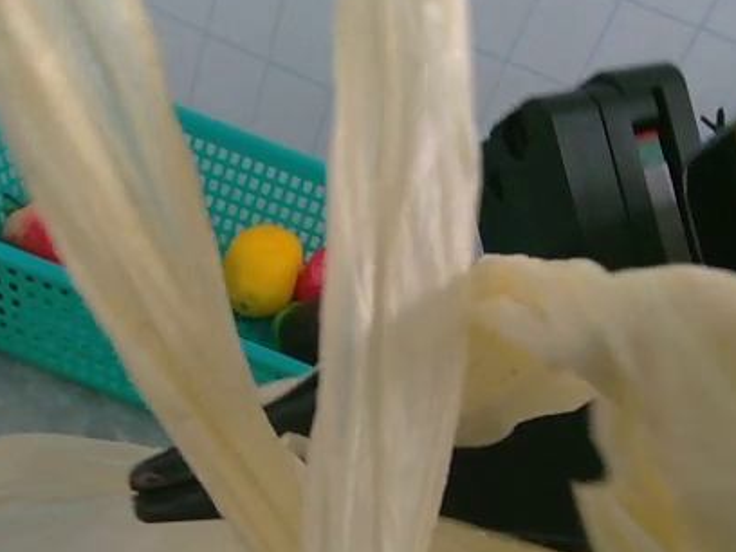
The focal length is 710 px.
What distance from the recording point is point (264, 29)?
2.333ft

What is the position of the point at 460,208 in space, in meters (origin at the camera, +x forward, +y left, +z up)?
(0.089, -0.011, 0.008)

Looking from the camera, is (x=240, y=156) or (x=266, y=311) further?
(x=240, y=156)

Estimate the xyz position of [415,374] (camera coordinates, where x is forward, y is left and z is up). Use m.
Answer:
(0.083, -0.006, -0.012)

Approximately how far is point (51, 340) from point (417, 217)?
381 millimetres

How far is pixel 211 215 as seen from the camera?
599mm

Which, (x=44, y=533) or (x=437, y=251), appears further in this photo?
(x=44, y=533)

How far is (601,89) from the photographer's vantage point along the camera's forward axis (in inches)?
4.54

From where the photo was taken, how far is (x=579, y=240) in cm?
11.1

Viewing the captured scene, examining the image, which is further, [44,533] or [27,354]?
[27,354]

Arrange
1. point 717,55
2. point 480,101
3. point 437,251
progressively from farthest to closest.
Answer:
point 480,101 → point 717,55 → point 437,251

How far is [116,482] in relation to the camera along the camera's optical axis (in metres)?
0.383

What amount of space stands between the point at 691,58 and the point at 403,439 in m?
0.640

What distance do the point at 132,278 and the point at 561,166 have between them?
0.066m

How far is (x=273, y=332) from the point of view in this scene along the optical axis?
1.702 ft

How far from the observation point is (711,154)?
4.27 inches

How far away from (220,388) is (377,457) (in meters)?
0.023

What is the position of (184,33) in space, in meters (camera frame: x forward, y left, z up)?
(0.735, 0.189, 0.249)

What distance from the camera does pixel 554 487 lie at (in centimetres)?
11.1

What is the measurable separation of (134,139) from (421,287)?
4.1 cm

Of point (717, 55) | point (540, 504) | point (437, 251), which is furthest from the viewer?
point (717, 55)

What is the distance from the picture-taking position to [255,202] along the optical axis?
0.593 m

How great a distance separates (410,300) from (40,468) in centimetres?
36.4
